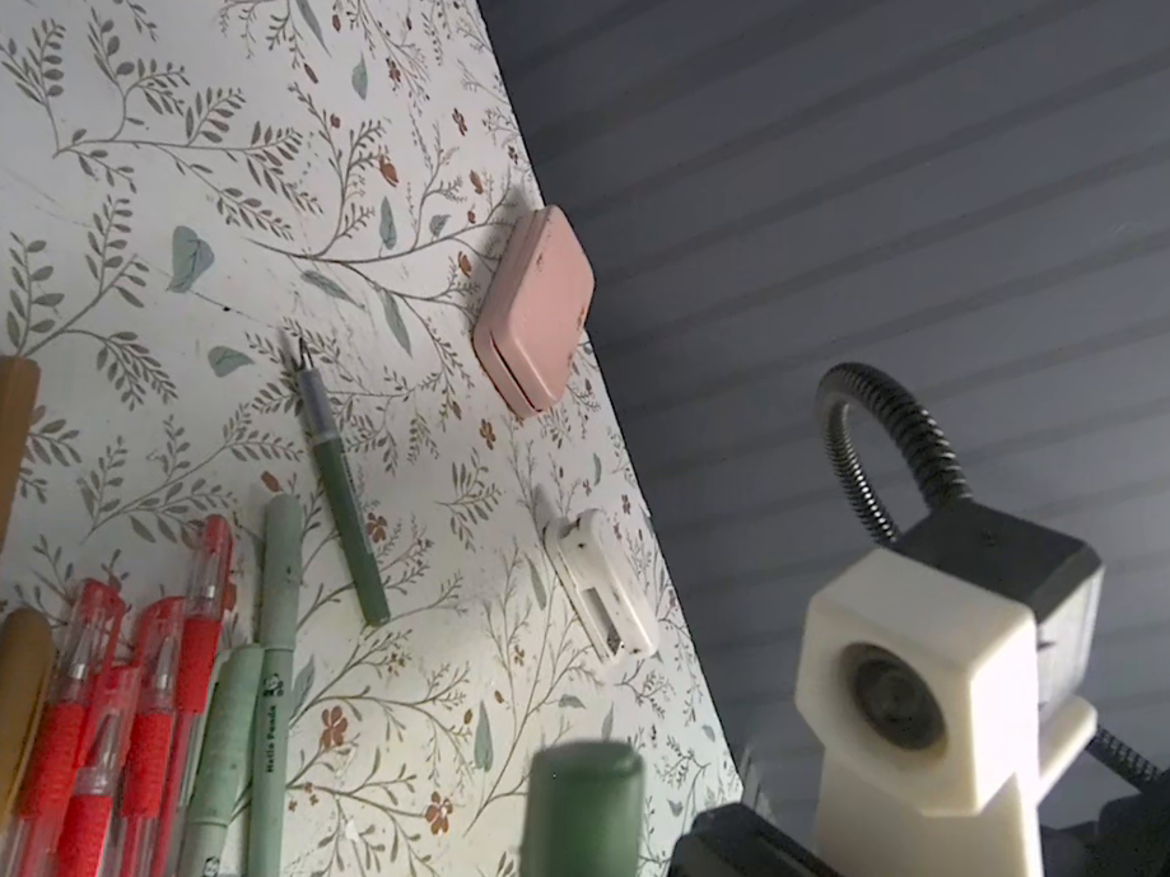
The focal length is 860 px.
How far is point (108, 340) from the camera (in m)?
0.29
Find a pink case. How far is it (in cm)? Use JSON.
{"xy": [526, 336], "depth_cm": 51.9}
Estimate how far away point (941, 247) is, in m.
0.66
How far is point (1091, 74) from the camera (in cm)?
60.3
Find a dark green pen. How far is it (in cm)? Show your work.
Location: (297, 348)
Opposite edges: (293, 334), (378, 624)
Size in pixels = sqrt((378 - 293)^2 + (624 - 334)^2) = 302 px
Actual size ≈ 12.6 cm
Depth = focal length * actual size / size in pixels = 860 * 12.6 / 302 = 35.9 cm
